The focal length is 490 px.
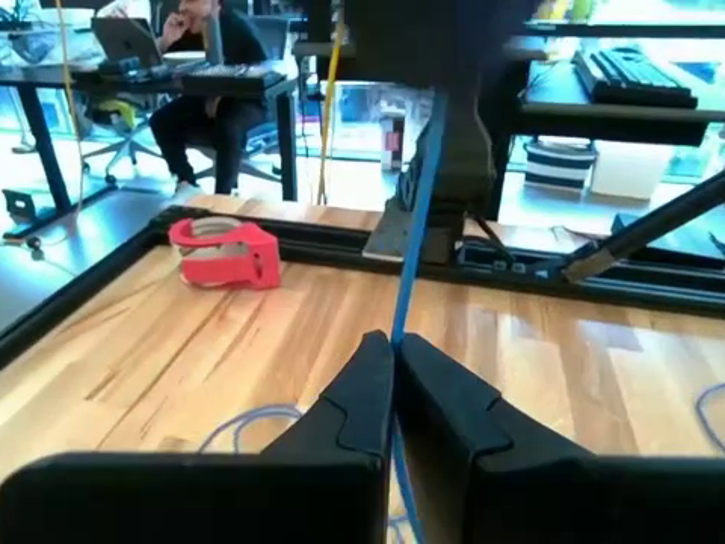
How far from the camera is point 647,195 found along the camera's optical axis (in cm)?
296.9

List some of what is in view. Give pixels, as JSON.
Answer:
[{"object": "cord", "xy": [401, 331]}]

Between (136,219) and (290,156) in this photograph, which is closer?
(290,156)

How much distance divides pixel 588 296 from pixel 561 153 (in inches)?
107.94

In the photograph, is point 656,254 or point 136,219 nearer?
point 656,254

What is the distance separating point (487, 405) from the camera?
0.232 ft

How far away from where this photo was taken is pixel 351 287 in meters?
0.558

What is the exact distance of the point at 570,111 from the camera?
84.8 cm

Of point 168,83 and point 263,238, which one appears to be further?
point 168,83

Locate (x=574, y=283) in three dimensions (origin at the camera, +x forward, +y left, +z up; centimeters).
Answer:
(54.7, -23.1, -1.2)

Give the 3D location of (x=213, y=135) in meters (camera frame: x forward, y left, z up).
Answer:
(2.492, 0.771, 0.706)

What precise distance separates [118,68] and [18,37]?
2.777ft

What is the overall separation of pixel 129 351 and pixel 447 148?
14.70 inches

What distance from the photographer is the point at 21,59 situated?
228.7 cm

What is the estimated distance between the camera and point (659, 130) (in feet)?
2.750

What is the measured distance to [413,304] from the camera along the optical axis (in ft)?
1.750

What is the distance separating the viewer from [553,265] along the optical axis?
1.835 ft

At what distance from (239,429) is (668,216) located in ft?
1.475
